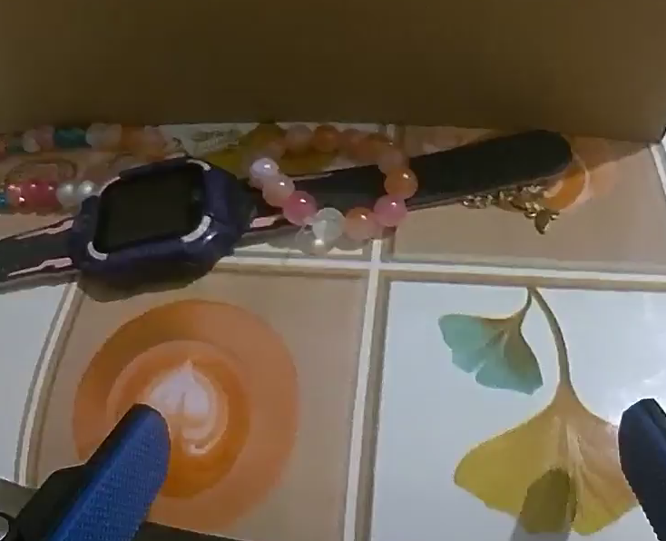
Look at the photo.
1. Compute the depth of the point at (278, 78) in camera coordinates.
The point at (278, 78) sits 17.6 cm from the camera.
2. From the camera, how far is the point at (167, 61)?
The distance between the lens and the point at (167, 61) is 17.5 cm.
3. Out of the point at (46, 56) and the point at (397, 20), which is closer in?
The point at (46, 56) and the point at (397, 20) differ in depth, and the closer of them is the point at (397, 20).
4. does the camera sit more than 6 cm from the point at (659, 303)
Answer yes or no.
Yes.
5. I'd like the distance from the camera to the point at (539, 151).
The z-distance from the camera to the point at (539, 151) is 16.8 cm.
6. Estimate how far from the lens the point at (426, 14) is.
From the lens, the point at (426, 14) is about 14.7 cm away.
7. Based on this photo, what's the distance between the point at (46, 56) and the point at (659, 303)?
The point at (46, 56) and the point at (659, 303) sit about 22.1 cm from each other.
8. How far apart, point to point, are the point at (278, 78) and the point at (167, 61)?
Measured in 3D, the distance from the point at (278, 78) to the point at (167, 61) is 3.9 cm.
